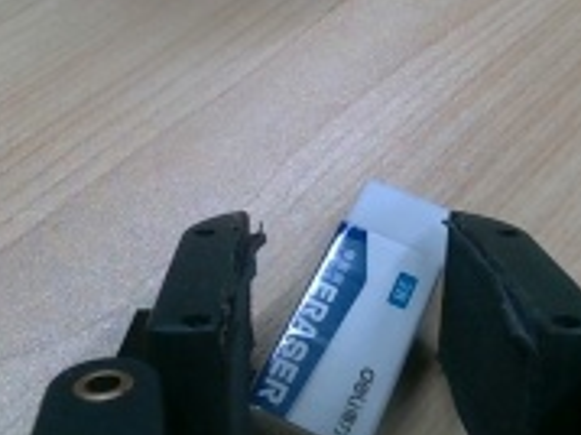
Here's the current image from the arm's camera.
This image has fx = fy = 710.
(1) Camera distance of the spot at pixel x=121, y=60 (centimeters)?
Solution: 14.3 cm
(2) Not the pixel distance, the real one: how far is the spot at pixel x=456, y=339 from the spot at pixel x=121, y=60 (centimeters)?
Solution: 9.0 cm
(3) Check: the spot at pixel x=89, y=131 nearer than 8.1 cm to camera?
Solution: No
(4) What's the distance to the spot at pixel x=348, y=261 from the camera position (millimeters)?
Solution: 109 mm
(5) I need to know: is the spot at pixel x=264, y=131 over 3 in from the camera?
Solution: Yes
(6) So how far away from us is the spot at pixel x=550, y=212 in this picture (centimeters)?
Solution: 12.9 cm
